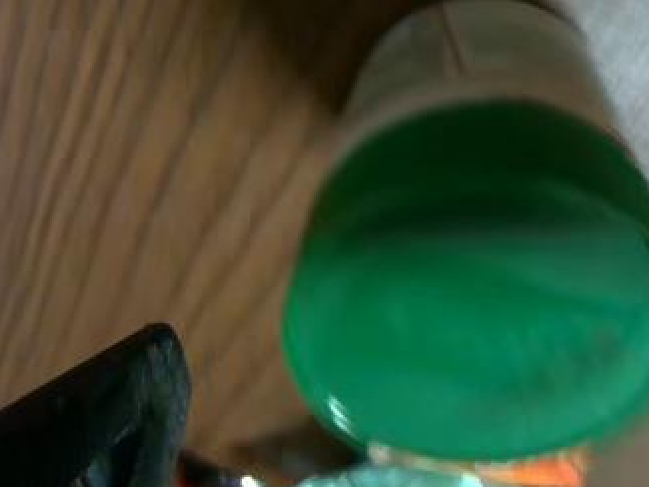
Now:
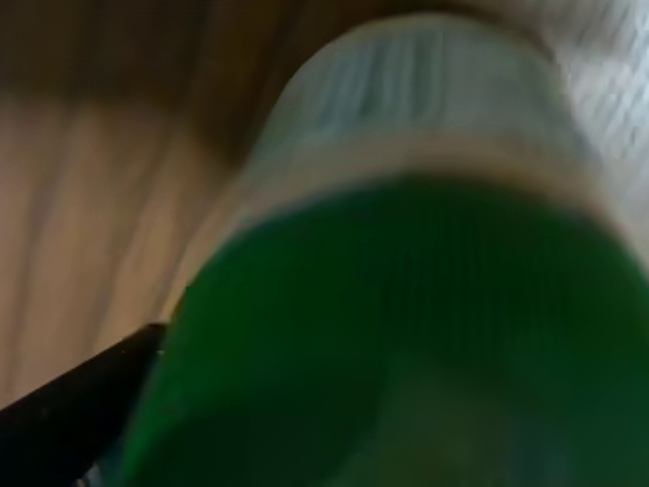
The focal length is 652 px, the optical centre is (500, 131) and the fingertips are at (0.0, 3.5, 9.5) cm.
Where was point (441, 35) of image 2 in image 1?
[524, 14]
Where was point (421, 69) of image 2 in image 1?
[518, 34]
